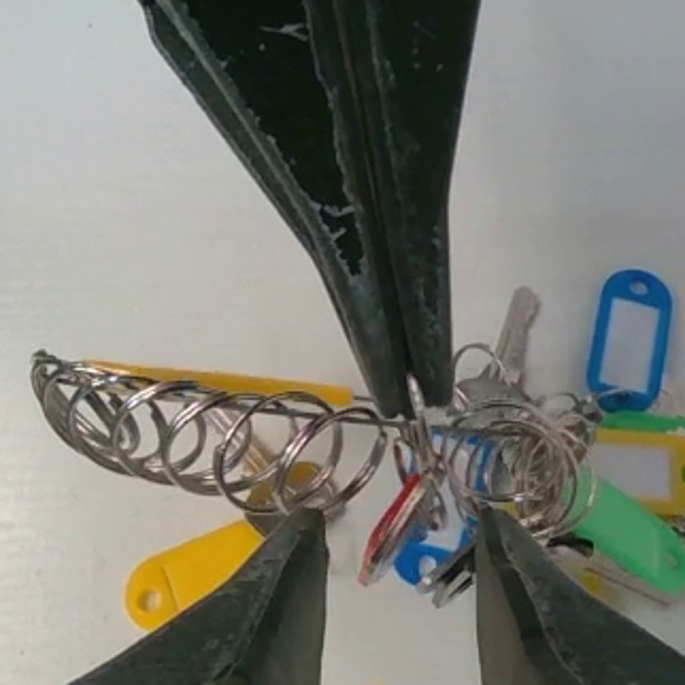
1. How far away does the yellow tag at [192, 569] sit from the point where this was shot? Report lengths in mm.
242 mm
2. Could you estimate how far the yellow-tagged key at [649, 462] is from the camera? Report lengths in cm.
25.4 cm
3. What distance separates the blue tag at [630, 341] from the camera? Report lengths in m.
0.275 m
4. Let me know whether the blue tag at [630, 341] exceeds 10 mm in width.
Yep
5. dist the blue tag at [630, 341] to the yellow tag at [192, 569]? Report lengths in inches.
5.6 in
